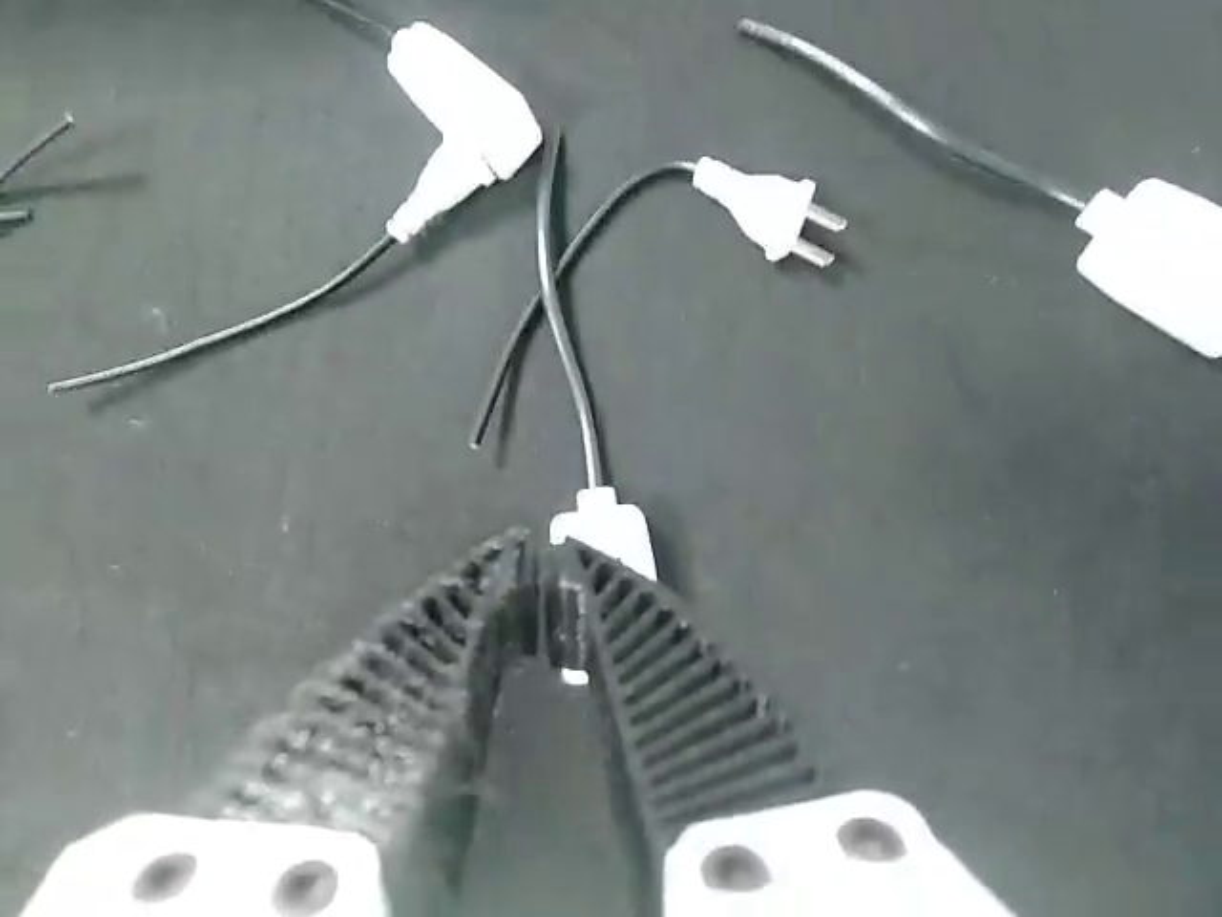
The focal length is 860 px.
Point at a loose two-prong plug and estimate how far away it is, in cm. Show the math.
Location: (764, 199)
Edges: (757, 245), (773, 174)
Apparent span = √((773 − 757)² + (245 − 174)²) = 73 px
True span ≈ 2.2 cm
Distance = focal length × true span / apparent span = 860 × 2.2 / 73 = 25.9 cm
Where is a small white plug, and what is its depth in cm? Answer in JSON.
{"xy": [608, 526], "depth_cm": 25.6}
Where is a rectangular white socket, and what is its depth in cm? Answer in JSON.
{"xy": [1161, 260], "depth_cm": 25.0}
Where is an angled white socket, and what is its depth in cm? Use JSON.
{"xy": [459, 107], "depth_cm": 27.8}
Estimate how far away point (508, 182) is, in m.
0.303
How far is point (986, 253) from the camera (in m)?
0.274
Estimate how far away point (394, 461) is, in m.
0.291
